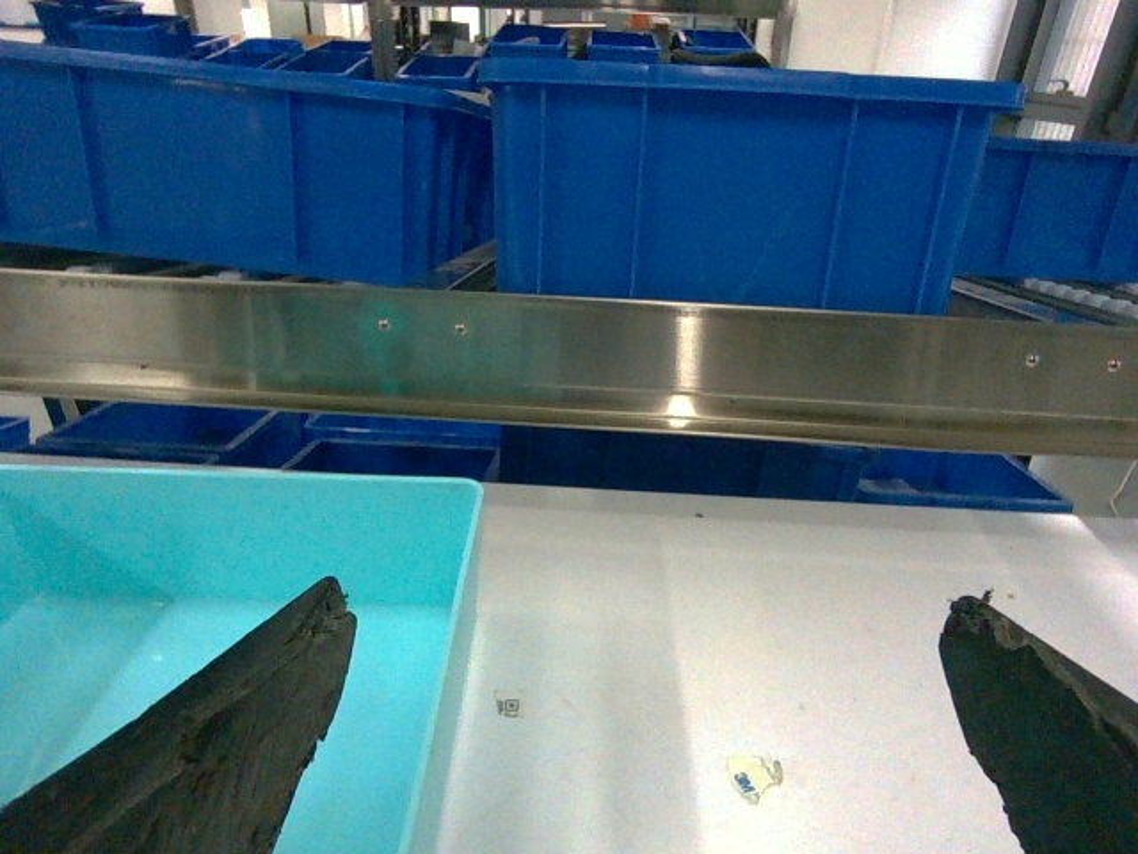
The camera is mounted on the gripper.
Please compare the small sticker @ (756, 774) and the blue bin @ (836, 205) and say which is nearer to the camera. The small sticker
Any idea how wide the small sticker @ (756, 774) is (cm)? 2.7cm
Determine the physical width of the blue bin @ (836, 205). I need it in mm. 150mm
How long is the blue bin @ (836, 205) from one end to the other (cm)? 31.7cm
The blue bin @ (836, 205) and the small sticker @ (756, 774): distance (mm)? 362mm
